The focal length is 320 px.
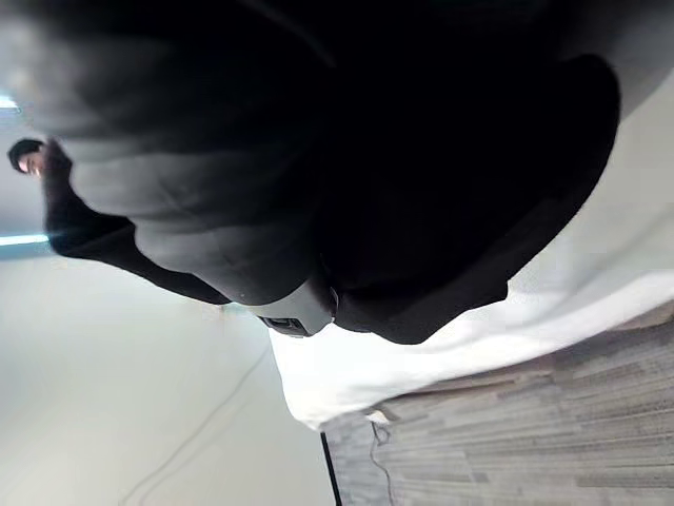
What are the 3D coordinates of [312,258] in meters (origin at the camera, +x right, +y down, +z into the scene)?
(-0.004, -0.002, 0.084)

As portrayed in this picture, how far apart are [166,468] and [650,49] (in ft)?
7.72

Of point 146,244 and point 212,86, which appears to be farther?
point 146,244

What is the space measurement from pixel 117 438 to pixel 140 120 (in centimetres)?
221.2

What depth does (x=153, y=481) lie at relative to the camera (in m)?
1.76

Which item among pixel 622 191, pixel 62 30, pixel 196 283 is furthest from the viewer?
pixel 622 191

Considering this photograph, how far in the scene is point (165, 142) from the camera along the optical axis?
1.96 inches

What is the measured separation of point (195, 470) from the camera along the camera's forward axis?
1897 millimetres

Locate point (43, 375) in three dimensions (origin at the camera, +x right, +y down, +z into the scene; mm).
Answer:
(-1426, 557, 1593)

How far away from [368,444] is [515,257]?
6.357ft

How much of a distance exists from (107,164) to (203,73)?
24 millimetres

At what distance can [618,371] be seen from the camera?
0.71 metres

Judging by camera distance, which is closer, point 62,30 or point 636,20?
point 62,30

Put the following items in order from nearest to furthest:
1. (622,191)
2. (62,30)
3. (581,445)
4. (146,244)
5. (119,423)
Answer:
(62,30), (146,244), (622,191), (581,445), (119,423)

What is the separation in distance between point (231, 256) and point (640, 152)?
0.25 meters

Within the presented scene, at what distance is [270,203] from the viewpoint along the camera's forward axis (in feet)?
0.21

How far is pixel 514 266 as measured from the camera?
0.09m

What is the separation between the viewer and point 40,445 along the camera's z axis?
1.51 metres

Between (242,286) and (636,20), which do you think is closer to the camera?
(242,286)

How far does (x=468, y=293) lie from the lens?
94 millimetres

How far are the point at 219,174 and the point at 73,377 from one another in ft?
7.10

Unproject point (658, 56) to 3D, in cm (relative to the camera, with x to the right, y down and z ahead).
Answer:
(16.7, -10.5, 15.2)

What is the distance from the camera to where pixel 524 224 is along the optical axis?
0.08 metres
